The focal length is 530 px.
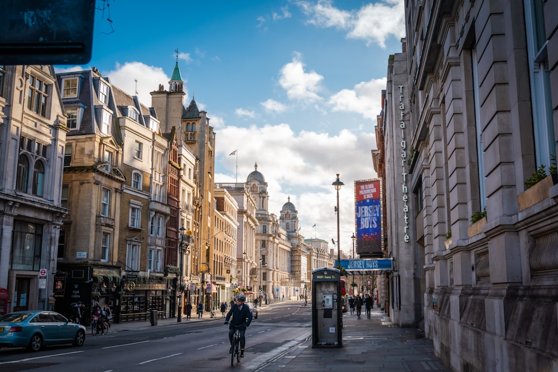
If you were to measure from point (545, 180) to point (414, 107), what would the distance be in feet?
70.7

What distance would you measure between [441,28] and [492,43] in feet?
18.6

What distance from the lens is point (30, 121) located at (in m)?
32.5

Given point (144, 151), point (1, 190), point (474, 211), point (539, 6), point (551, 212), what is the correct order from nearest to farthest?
point (551, 212)
point (539, 6)
point (474, 211)
point (1, 190)
point (144, 151)

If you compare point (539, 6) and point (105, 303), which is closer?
point (539, 6)

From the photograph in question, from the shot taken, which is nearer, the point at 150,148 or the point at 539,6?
the point at 539,6

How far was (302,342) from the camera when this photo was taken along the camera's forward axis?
82.0 ft

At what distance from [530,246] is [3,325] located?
17725 mm

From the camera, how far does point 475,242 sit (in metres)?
11.3

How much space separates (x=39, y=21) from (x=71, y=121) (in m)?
40.8

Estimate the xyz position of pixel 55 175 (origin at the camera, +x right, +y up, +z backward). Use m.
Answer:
(-14.46, 0.69, -34.56)

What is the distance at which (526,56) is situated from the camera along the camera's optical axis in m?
8.88

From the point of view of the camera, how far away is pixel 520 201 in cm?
849

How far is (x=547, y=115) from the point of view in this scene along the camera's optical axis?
8234 millimetres

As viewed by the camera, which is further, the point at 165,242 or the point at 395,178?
the point at 165,242

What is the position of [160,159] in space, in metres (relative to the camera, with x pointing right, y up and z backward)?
(-11.26, 2.54, -50.75)

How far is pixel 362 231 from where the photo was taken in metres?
48.6

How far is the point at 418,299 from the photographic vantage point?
33.8 meters

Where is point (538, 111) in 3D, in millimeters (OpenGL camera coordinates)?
(4170, 1200, -8578)

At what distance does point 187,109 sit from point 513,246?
211ft

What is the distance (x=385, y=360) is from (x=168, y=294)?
3874 cm

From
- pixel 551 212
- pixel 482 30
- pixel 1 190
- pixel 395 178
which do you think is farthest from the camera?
pixel 395 178

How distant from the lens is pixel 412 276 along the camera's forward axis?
34312mm
